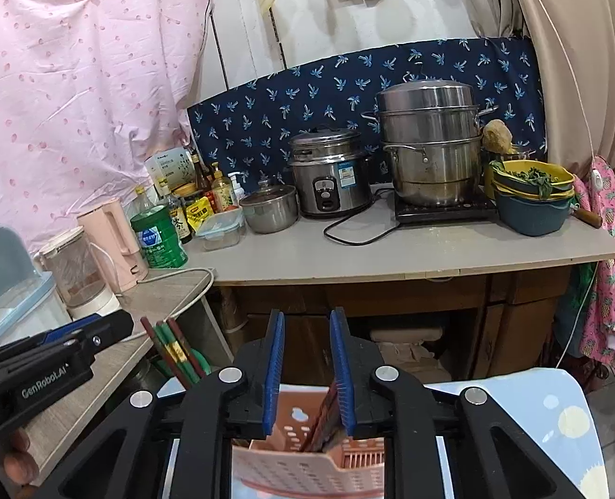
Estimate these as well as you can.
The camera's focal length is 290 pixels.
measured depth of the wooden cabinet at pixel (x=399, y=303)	71 centimetres
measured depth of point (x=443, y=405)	7 centimetres
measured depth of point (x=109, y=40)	67 centimetres
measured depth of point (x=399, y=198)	80 centimetres
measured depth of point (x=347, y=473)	19 centimetres
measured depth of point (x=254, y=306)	87 centimetres
